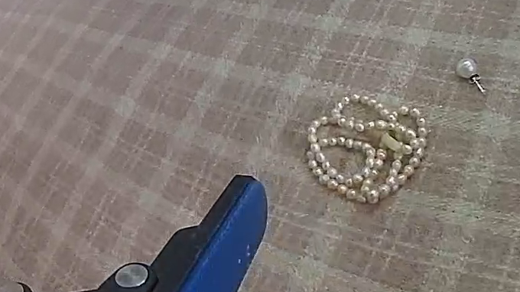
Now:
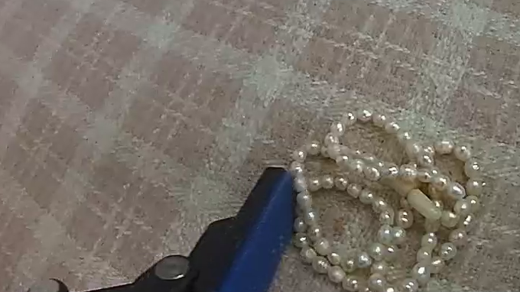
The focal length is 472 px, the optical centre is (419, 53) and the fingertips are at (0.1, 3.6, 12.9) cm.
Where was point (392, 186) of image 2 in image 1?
[372, 135]
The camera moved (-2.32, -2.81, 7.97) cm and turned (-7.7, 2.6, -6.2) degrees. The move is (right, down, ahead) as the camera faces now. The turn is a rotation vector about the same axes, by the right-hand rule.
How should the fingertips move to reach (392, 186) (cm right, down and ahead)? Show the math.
Match in image 1: (372, 135)
Lens distortion: small
Without the rotation = (372, 135) rotated by (7.7, -2.6, 6.2) degrees = (346, 65)
Parallax in y = 65 - 186 = -121 px
Pixels from centre = 65 - 53 = 12 px
Depth = (focal length · move down - pixels from centre · move ahead) / parallax = (472 · (-2.81) - 12 · 7.97) / (-121) = (-1326.32 - 95.64) / (-121) = -1421.96 / (-121) = 11.8 cm
Right of the camera = (x - centre x) · depth / focal length = (392 - 419) · 11.8 / 472 = -0.7 cm
Down from the camera = (y - centre y) · depth / focal length = (186 - 53) · 11.8 / 472 = 3.3 cm
From the fingertips = (right, down, depth) - fingertips = (-0.7, 3.3, 11.8) - (0.1, 3.6, 12.9) = (-0.8, -0.3, -1.1) cm
Would closing now pinch that exact spot? yes
